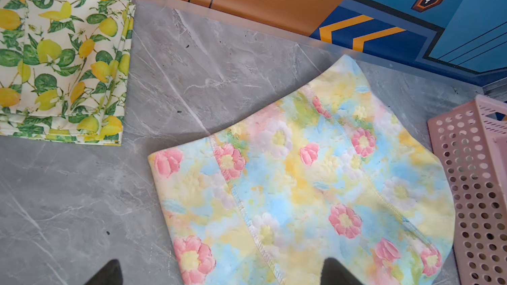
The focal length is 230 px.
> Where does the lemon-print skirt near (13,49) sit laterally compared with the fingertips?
Left: 21.1 centimetres
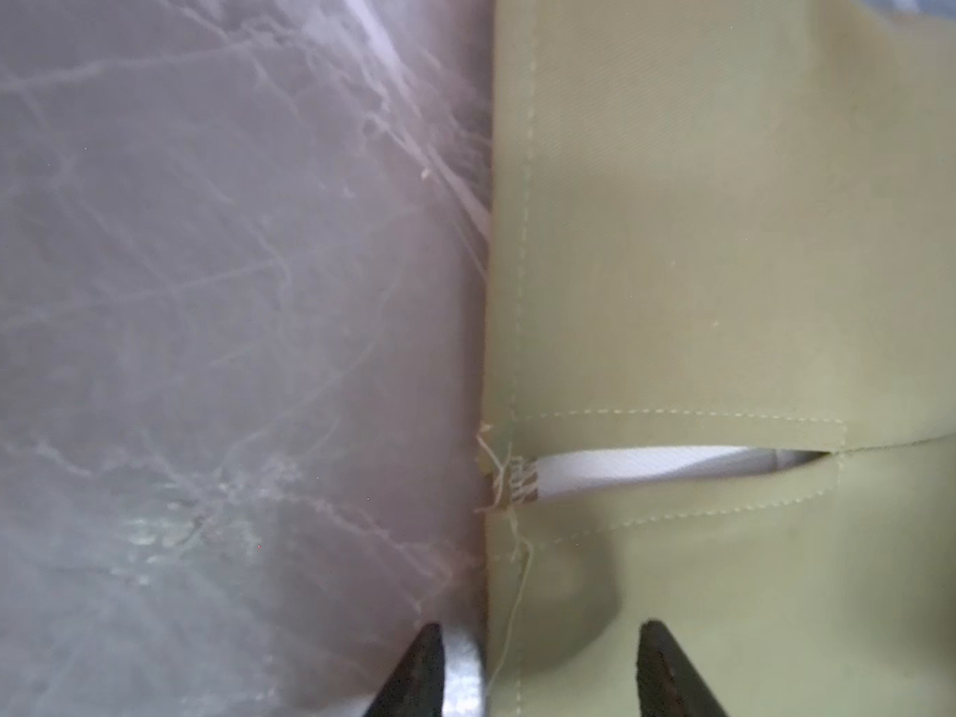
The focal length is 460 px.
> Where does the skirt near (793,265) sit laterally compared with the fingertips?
Right: 5.6 centimetres
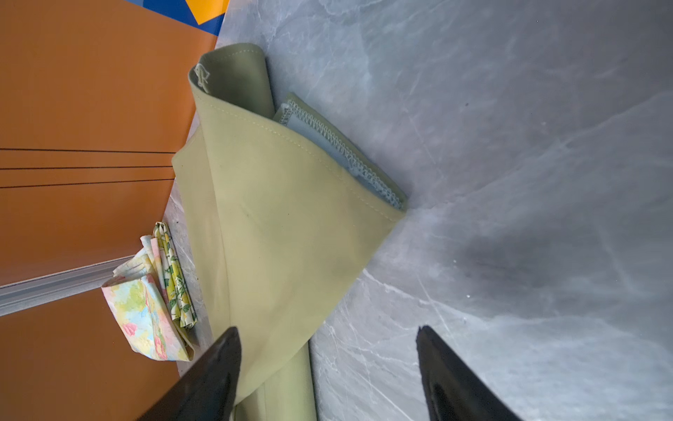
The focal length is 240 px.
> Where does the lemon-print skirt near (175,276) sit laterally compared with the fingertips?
Left: 26.2 centimetres
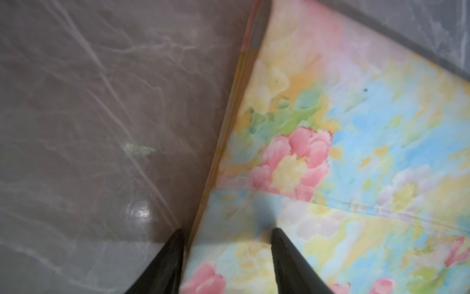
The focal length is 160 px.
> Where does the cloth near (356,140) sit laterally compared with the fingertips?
Right: 6.6 centimetres
